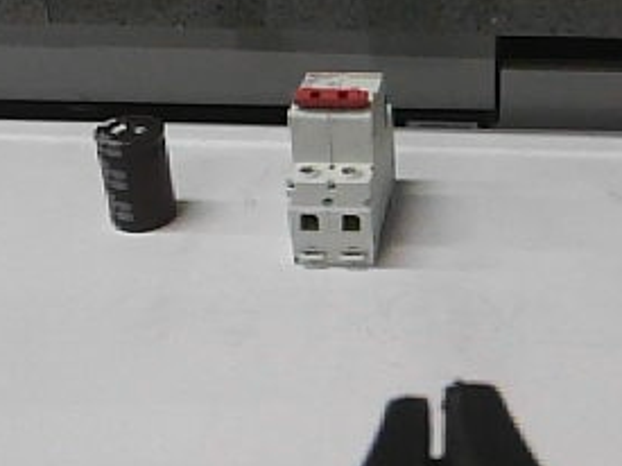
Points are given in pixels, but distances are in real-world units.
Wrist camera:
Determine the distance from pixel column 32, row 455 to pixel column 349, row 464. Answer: I get 10.8 cm.
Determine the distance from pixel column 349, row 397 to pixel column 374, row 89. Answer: I get 13.5 cm.
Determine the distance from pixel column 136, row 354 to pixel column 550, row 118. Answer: I get 25.5 cm.
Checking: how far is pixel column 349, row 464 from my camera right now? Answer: The camera is 37.7 cm from pixel column 349, row 464.
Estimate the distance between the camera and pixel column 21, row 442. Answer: Maybe 40.2 cm.
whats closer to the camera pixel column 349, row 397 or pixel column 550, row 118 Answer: Pixel column 349, row 397 is closest.
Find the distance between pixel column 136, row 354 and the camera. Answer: Its depth is about 44.0 cm.
